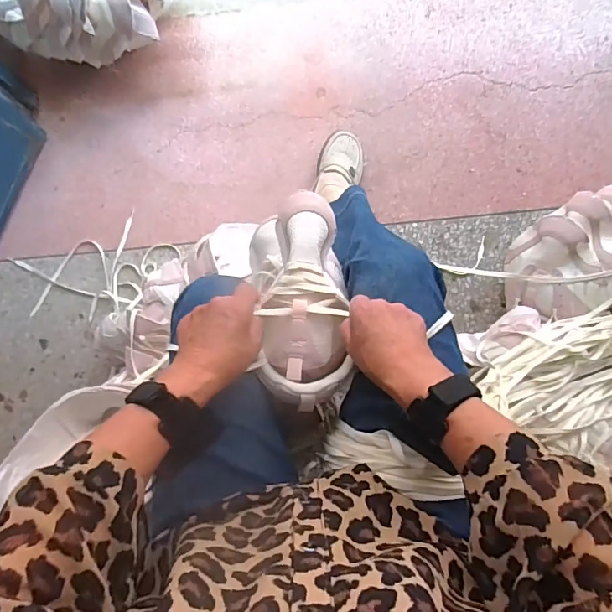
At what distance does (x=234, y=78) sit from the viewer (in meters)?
1.057

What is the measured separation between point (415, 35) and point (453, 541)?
106.2cm

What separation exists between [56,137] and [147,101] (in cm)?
22.4

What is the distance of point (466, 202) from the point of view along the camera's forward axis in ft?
3.191

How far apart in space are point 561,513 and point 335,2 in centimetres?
117.2

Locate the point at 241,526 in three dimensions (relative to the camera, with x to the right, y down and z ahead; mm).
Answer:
(-53, 179, 382)

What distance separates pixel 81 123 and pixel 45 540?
1006 millimetres

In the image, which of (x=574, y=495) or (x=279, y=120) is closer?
(x=574, y=495)

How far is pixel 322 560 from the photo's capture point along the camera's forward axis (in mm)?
309

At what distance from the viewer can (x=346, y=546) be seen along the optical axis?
0.342m

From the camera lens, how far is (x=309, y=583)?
284 mm

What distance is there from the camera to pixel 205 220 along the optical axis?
0.990m

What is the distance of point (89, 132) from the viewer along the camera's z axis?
3.450ft

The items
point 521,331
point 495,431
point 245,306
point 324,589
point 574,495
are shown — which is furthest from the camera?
point 521,331

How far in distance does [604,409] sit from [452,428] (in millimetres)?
540

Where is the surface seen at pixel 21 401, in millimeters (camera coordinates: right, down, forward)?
(-581, 194, 959)

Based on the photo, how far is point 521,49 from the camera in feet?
3.505

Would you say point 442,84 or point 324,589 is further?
point 442,84

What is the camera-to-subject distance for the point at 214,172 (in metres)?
1.010

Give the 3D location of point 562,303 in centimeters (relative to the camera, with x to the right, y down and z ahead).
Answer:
(44.1, -0.4, 80.9)

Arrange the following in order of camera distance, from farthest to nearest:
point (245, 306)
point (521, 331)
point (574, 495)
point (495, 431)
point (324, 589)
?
point (521, 331) → point (245, 306) → point (495, 431) → point (574, 495) → point (324, 589)

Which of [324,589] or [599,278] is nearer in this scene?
[324,589]

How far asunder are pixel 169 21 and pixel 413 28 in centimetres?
56.9
